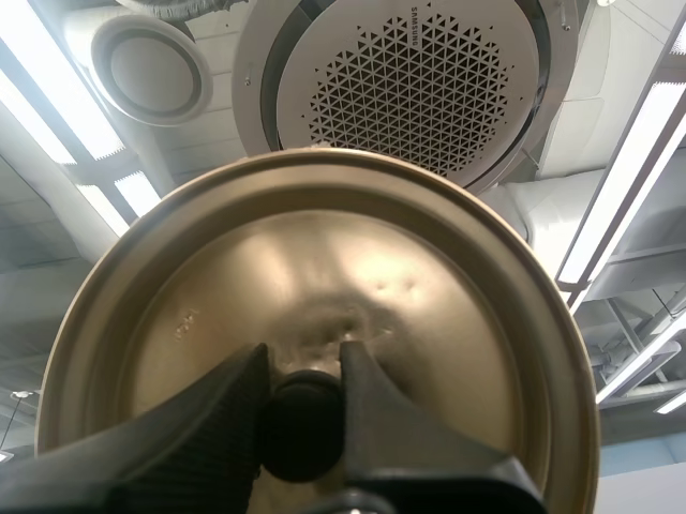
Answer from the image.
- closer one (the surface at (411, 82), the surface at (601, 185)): The surface at (411, 82)
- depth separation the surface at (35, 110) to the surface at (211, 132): 3.7 feet
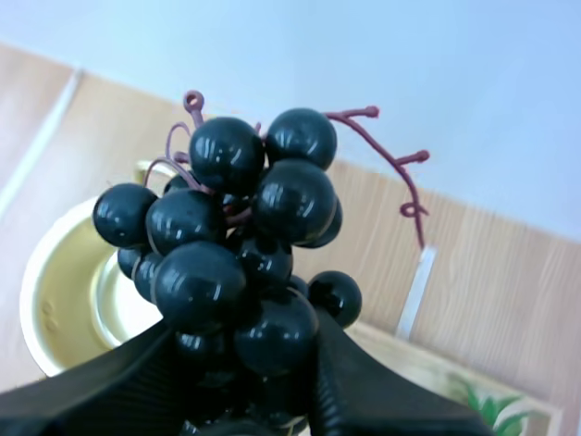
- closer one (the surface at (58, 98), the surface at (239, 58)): The surface at (239, 58)
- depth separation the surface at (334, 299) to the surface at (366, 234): 0.8 feet
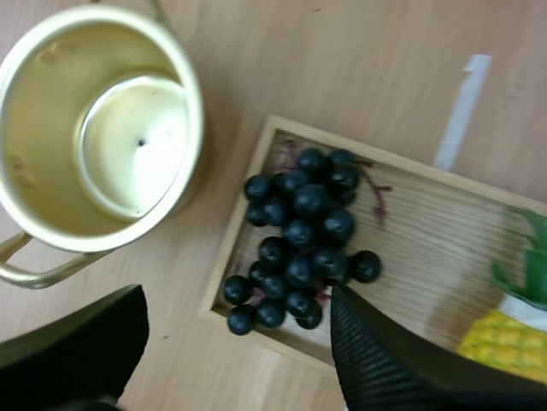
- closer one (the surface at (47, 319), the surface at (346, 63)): The surface at (346, 63)
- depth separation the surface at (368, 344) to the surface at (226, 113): 0.7 feet
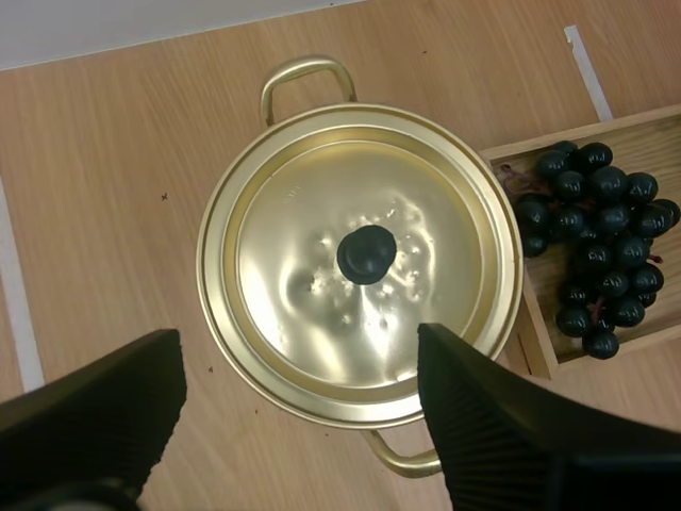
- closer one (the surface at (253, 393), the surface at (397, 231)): The surface at (397, 231)
